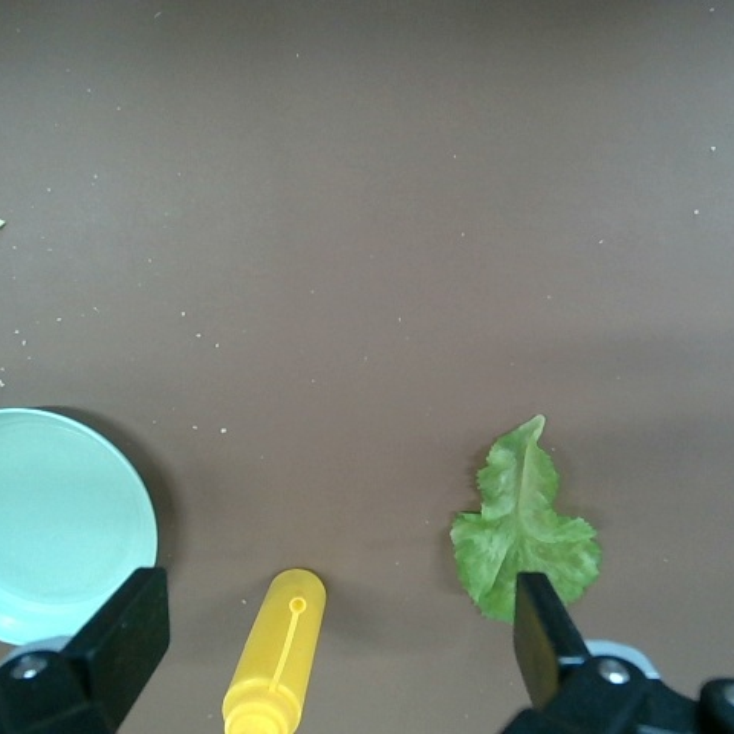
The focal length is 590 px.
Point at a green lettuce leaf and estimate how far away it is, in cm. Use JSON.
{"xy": [516, 534], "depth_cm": 46.7}
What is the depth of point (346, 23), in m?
0.416
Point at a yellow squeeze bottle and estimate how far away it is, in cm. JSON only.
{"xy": [265, 696], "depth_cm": 34.5}
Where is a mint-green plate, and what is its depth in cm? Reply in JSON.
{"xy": [31, 516], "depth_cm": 47.3}
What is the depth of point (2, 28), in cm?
41.9
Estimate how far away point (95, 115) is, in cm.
42.8
